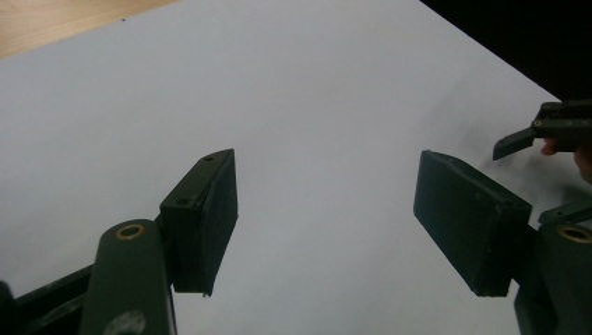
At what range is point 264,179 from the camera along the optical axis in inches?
9.93

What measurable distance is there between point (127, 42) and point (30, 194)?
162 millimetres

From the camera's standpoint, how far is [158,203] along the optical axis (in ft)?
0.724

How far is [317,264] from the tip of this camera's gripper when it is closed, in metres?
0.136

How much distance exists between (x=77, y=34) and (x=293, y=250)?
0.277 meters

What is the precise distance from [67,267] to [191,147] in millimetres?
116

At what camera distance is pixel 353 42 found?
14.80 inches

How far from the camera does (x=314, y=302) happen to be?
0.214 m

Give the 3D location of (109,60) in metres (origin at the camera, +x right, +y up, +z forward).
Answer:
(-0.169, 0.097, 0.272)

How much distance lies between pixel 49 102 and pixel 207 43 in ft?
0.487

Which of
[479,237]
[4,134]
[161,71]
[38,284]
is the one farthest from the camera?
[161,71]

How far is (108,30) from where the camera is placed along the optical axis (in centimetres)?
28.8

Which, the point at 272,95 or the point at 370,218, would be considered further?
the point at 272,95

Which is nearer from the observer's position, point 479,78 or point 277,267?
point 277,267

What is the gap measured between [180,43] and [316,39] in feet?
0.503

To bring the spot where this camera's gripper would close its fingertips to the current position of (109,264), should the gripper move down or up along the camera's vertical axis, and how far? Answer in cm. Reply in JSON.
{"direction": "down", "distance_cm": 1.7}

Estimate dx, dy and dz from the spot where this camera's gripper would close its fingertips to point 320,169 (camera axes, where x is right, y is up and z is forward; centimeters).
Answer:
(1.2, 0.0, 15.9)

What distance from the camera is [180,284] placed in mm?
75

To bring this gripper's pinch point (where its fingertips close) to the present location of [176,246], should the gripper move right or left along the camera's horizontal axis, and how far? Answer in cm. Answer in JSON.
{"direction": "left", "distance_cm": 3.8}

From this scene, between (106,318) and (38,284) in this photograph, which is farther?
(38,284)

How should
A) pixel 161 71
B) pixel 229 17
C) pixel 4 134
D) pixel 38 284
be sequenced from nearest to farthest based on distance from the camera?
pixel 38 284 → pixel 4 134 → pixel 161 71 → pixel 229 17

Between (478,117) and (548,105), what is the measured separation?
0.242 ft

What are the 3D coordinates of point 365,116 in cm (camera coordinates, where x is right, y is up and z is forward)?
(7.2, 5.4, 31.8)

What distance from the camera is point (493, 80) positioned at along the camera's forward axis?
414mm

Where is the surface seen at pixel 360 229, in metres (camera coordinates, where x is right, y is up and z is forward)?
(0.054, -0.051, 0.251)

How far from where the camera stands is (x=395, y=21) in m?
0.423

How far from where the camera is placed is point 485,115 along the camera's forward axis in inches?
14.63
